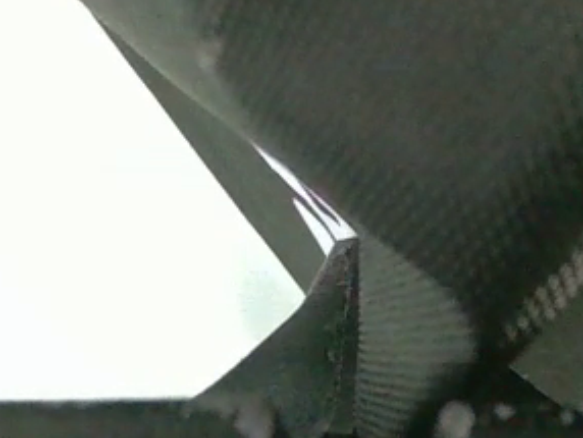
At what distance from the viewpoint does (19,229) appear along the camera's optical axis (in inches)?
14.32

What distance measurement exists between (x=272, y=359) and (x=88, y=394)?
1.003ft

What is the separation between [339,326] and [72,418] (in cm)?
7.1

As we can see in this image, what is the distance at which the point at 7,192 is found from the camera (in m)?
0.361

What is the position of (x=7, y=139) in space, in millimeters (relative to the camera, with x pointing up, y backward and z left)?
(35, -359, 123)

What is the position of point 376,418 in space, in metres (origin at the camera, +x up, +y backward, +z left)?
(-0.019, -0.079, -0.008)

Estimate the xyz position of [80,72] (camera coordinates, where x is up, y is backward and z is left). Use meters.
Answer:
(0.067, -0.370, 0.096)

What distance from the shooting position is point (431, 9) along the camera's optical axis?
59 mm

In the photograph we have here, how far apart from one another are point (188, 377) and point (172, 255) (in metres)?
0.060

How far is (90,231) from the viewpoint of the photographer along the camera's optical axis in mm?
376

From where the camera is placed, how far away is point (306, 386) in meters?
0.086

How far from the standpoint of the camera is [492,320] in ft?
0.228

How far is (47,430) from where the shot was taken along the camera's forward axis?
3.6 centimetres

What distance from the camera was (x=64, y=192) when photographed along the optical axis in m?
0.371

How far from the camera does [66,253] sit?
14.67 inches
